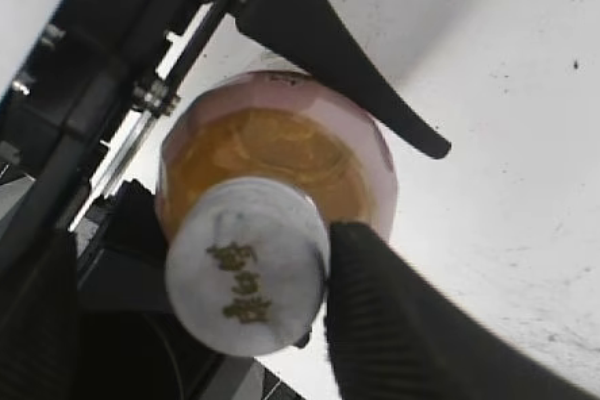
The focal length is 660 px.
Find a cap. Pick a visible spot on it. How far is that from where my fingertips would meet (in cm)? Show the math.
Where the fingertips would meet: at (203, 275), depth ≈ 12.1 cm
Cap: at (247, 265), depth ≈ 12.0 cm
Forward = object depth - fingertip depth = 12.0 - 12.1 = -0.1 cm
Right of the fingertips ≈ 0.8 cm
Down from the fingertips ≈ -0.2 cm
Straight-line distance = √(forward² + right² + down²) = √((-0.1)² + 0.8² + (-0.2)²) = 0.8 cm
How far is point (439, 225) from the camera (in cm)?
32.7
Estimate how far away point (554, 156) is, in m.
0.312
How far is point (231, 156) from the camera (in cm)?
15.6
